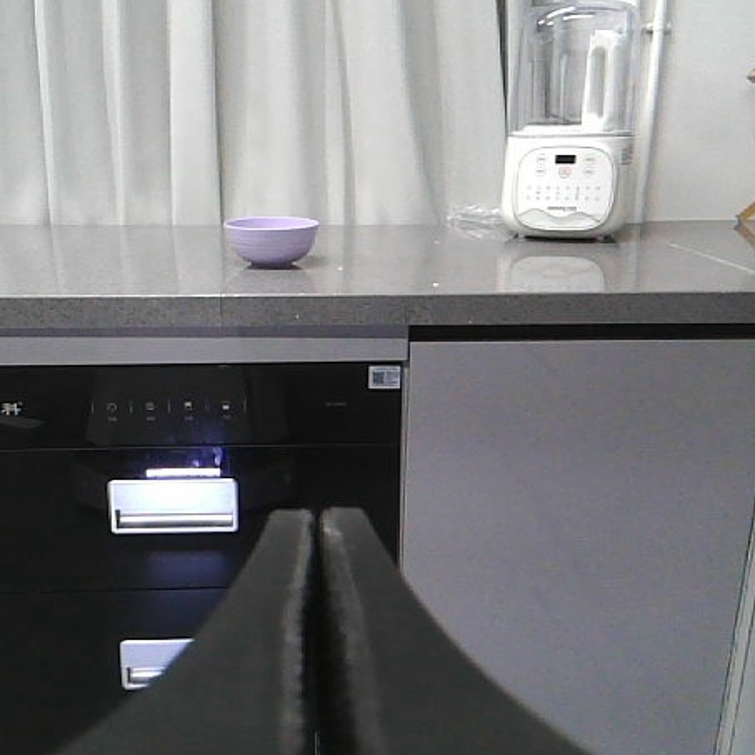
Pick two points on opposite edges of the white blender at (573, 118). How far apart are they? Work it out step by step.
Real size ≈ 19.0 cm
Edge pixels: (510, 116), (632, 121)
Apparent size = √((632 - 510)² + (121 - 116)²) = 122 px
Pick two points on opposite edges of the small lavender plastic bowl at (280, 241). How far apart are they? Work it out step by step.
Real size ≈ 11.6 cm
Edge pixels: (229, 241), (314, 241)
Apparent size = 314 - 229 = 85 px
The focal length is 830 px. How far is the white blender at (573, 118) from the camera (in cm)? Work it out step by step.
Depth = focal length × real size / apparent size = 830 × 19.0 / 122 = 129.3 cm
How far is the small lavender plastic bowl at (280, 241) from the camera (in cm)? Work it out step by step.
Depth = focal length × real size / apparent size = 830 × 11.6 / 85 = 113.3 cm
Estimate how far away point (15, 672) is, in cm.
115.4
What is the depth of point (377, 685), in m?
0.075
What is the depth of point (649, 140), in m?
1.492
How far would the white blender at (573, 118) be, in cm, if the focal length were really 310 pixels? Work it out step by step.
Depth = focal length × real size / apparent size = 310 × 19.0 / 122 = 48.3 cm
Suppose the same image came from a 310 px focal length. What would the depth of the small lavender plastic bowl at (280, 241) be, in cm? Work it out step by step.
Depth = focal length × real size / apparent size = 310 × 11.6 / 85 = 42.3 cm
